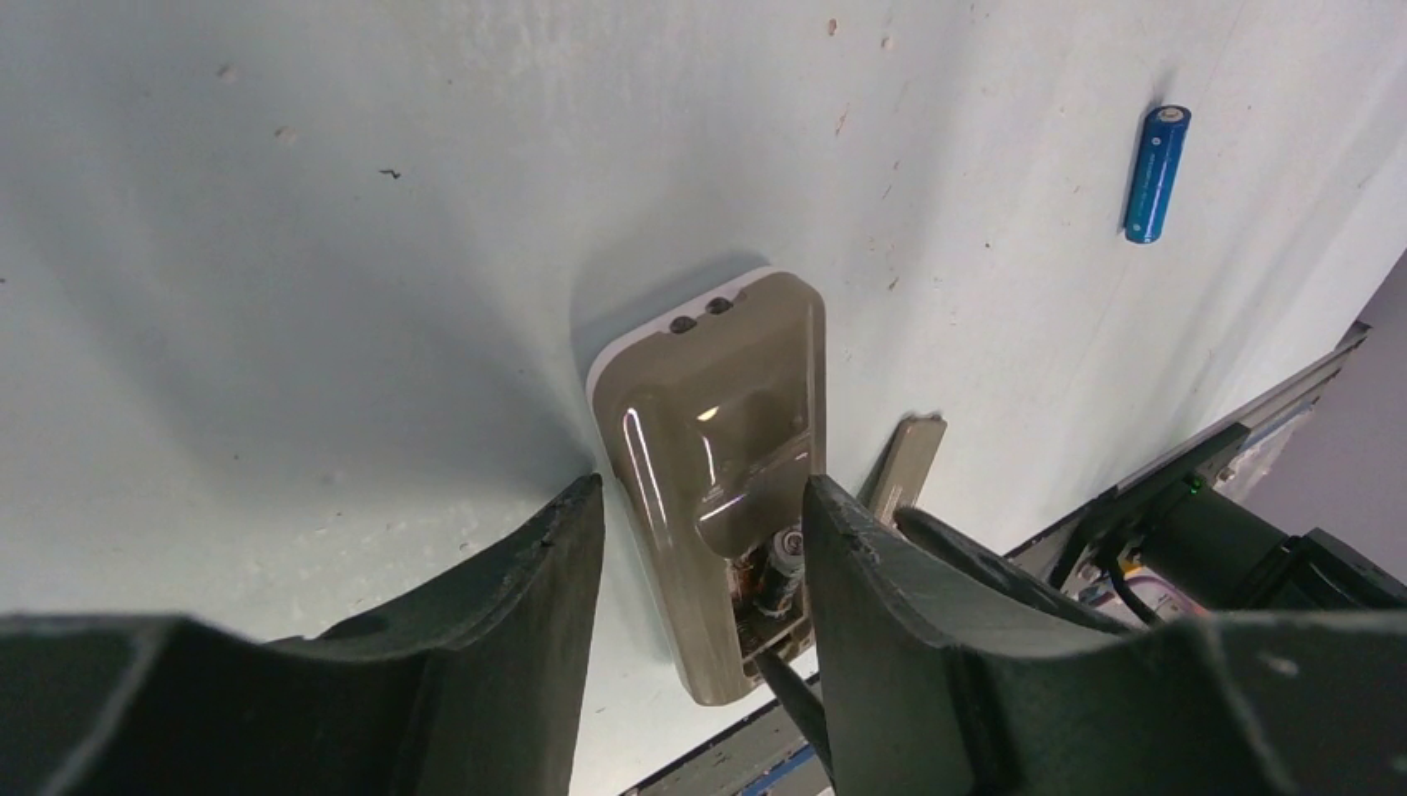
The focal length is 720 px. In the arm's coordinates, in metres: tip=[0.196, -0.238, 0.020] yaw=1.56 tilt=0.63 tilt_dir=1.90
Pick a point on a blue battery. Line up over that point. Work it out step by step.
Blue battery: pixel (1165, 123)
Going straight down, the gripper lands at: (701, 489)
Offset right in the picture ≈ 0.163 m
Offset up in the picture ≈ 0.044 m
Picture right, in the arm's axes = (cos(yaw), sin(yaw)) = (cos(1.56), sin(1.56)) = (0.011, 1.000)
Picture up, in the arm's axes = (-sin(yaw), cos(yaw)) = (-1.000, 0.011)
Move = offset right · picture right + offset up · picture up = 0.163 · (0.011, 1.000) + 0.044 · (-1.000, 0.011) = (-0.042, 0.163) m
Target = tip + move = (0.196, -0.238) + (-0.042, 0.163) = (0.154, -0.075) m
Length of the move = √((-0.042)² + 0.163²) = 0.168 m
Lined up already (within 0.02 m)? 0.168 ≥ 0.02, so no
